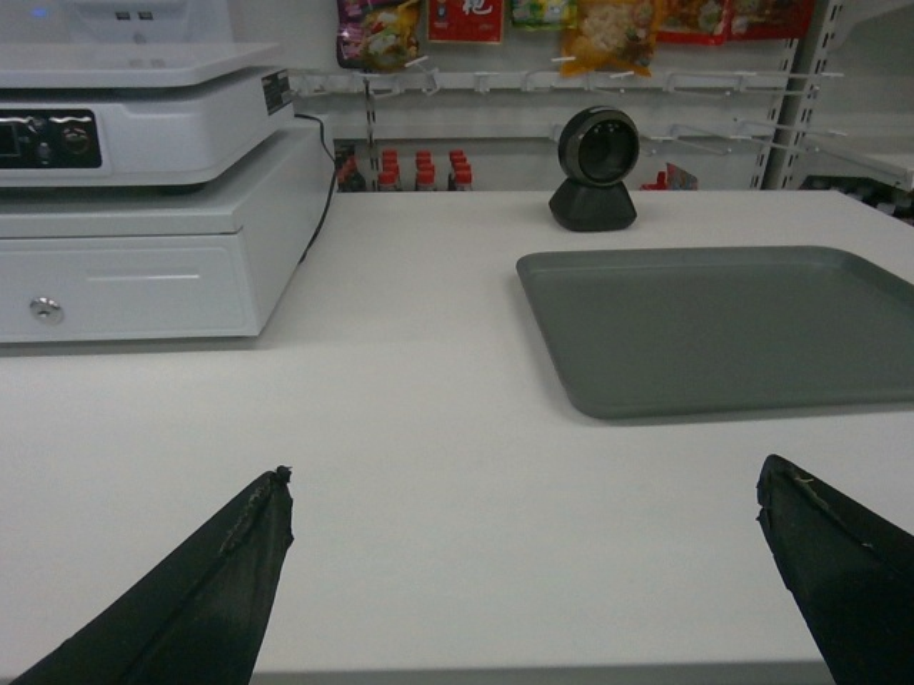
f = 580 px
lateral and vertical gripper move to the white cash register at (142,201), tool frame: 10 inches left, then 2 inches down
